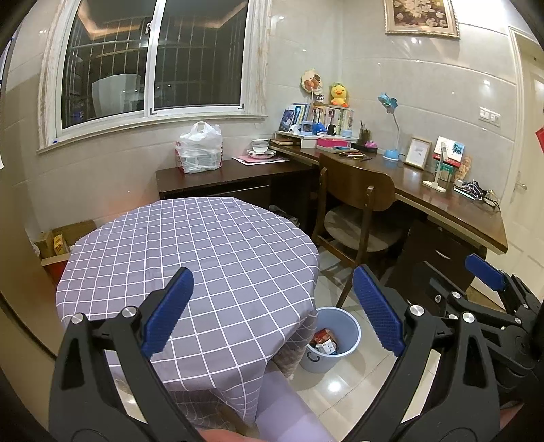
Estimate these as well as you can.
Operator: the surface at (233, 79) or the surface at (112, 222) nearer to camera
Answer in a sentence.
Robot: Comparing the surface at (233, 79) and the surface at (112, 222), the smaller distance from the camera belongs to the surface at (112, 222).
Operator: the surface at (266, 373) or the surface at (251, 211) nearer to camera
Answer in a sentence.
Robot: Comparing the surface at (266, 373) and the surface at (251, 211), the smaller distance from the camera belongs to the surface at (266, 373).
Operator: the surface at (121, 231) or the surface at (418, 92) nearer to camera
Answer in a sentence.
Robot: Comparing the surface at (121, 231) and the surface at (418, 92), the smaller distance from the camera belongs to the surface at (121, 231).
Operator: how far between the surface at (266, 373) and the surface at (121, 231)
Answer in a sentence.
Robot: The surface at (121, 231) lies at a distance from the surface at (266, 373) of about 19.9 inches.
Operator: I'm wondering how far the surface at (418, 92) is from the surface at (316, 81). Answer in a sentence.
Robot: The Euclidean distance from the surface at (316, 81) to the surface at (418, 92) measures 32.7 inches.
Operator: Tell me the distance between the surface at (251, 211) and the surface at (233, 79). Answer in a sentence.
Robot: Between the surface at (251, 211) and the surface at (233, 79), the distance is 46.0 inches.
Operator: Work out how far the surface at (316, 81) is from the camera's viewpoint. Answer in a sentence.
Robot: Looking through the camera, the surface at (316, 81) is about 58.2 inches away.
